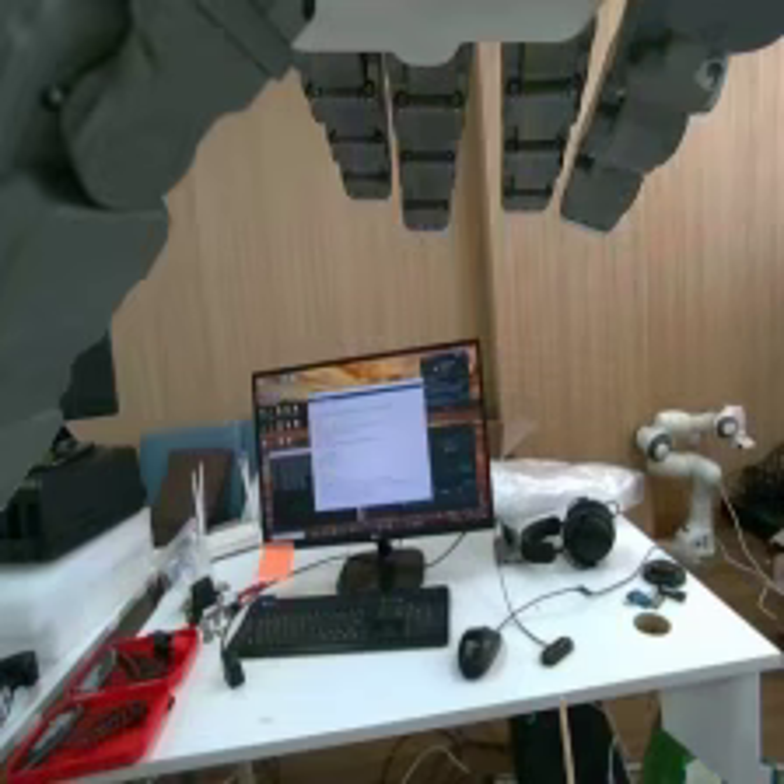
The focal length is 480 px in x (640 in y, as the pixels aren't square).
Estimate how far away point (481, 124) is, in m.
2.532
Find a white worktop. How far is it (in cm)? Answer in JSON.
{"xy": [334, 712], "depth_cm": 75.9}
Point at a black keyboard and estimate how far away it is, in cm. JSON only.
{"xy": [344, 624], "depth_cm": 93.7}
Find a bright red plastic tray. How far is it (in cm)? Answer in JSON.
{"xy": [141, 729], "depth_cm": 75.1}
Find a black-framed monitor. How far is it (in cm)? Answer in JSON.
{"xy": [372, 439], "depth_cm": 108.2}
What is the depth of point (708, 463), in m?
2.403
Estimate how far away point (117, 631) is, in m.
1.103
